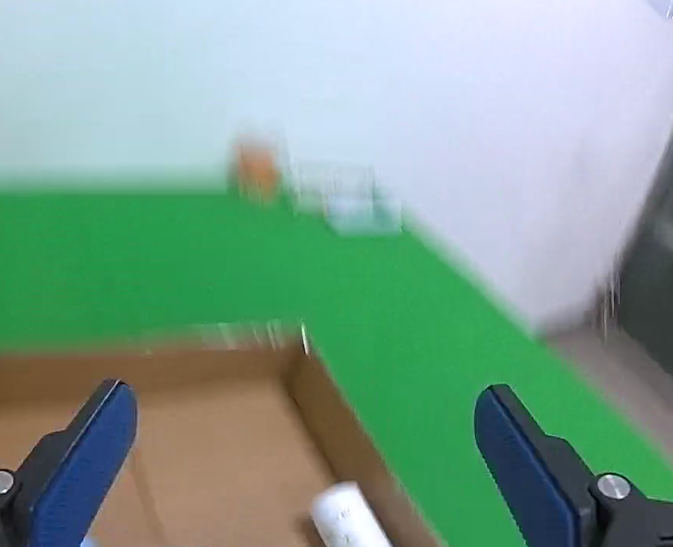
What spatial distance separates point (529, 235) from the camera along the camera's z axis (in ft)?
5.067

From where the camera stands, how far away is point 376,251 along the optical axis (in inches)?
32.30

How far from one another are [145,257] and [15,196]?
292mm

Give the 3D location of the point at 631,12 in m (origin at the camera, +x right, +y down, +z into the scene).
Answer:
(1.009, -0.844, 1.182)

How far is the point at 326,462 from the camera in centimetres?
41.9

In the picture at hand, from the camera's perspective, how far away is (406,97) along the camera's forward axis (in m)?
1.000

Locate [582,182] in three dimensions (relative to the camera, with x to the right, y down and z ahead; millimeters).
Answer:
(901, -315, 1539)

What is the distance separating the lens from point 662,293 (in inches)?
76.40

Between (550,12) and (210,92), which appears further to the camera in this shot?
(550,12)

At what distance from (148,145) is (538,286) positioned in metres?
1.548

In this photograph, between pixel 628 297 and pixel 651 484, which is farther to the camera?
pixel 628 297

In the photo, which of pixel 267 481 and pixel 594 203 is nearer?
pixel 267 481

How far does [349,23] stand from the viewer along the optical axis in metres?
0.837

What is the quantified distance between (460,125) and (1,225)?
1.025 metres

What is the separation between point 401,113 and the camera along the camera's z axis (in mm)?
1022

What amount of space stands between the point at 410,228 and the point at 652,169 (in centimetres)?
160.4

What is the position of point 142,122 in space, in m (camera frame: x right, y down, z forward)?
(-0.345, -0.268, 0.769)

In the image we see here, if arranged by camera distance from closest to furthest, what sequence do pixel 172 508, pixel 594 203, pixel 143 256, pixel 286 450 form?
pixel 172 508
pixel 286 450
pixel 143 256
pixel 594 203

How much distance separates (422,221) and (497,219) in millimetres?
311

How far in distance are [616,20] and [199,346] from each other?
154.5 centimetres

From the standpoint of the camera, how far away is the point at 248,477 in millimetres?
380

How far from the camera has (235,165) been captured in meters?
0.906

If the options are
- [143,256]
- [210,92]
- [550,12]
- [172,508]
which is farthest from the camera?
[550,12]
